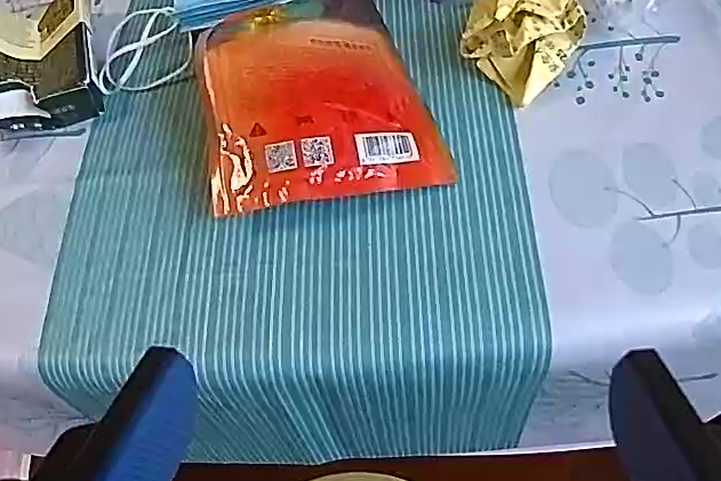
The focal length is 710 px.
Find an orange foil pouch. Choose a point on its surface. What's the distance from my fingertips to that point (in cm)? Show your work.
Where the fingertips would meet: at (408, 358), depth ≈ 12.9 cm
Orange foil pouch: at (317, 107), depth ≈ 32.7 cm
Ahead = object depth − fingertip depth = 32.7 − 12.9 = 19.8 cm
Right of the fingertips ≈ -4.1 cm
Down from the fingertips ≈ -6.3 cm
Total distance = √(ahead² + right² + down²) = √(19.8² + (-4.1)² + (-6.3)²) = 21.2 cm
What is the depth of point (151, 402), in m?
0.101
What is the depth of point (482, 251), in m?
0.308
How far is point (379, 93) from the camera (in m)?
0.344
